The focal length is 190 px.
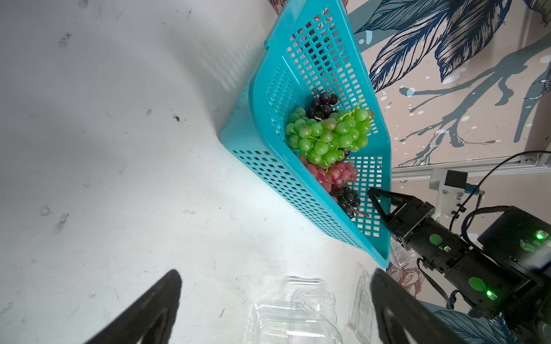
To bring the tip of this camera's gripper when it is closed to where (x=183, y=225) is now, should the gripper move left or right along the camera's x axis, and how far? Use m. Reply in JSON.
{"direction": "left", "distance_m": 0.086}

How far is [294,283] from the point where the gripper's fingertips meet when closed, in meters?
0.232

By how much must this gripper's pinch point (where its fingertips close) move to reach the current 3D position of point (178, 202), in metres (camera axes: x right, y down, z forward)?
(-0.090, -0.020, 0.086)

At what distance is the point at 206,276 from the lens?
7.65 inches

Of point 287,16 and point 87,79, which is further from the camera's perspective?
point 287,16

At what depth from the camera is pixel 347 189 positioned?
0.365 m

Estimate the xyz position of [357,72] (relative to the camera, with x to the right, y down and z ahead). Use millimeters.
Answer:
(138, -150, 322)

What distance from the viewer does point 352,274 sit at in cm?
45.7

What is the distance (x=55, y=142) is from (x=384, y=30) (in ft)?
1.624

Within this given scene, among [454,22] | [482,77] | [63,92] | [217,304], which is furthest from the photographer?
[482,77]

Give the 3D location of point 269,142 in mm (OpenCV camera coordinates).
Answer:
(-4, -17, 143)

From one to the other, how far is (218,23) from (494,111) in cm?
67.1

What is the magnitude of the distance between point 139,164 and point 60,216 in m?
0.055

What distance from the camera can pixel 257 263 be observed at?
9.66 inches

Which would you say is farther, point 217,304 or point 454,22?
point 454,22

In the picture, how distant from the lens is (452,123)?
21.45 inches

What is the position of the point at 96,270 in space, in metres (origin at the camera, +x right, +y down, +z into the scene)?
(-0.125, 0.068, 0.136)

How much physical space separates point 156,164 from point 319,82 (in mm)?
293

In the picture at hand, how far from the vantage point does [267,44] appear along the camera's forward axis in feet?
0.519

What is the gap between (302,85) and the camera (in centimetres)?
35.1

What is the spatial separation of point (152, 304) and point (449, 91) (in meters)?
0.649

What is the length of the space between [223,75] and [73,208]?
18.3 centimetres

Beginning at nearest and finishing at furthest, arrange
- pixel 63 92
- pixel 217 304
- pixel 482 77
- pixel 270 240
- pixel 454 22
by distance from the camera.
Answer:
pixel 63 92
pixel 217 304
pixel 270 240
pixel 454 22
pixel 482 77

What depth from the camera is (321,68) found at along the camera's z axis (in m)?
0.332

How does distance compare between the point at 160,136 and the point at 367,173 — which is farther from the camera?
the point at 367,173

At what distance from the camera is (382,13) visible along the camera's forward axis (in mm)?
351

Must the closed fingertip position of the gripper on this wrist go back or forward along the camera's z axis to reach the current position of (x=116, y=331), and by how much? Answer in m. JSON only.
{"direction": "back", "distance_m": 0.034}
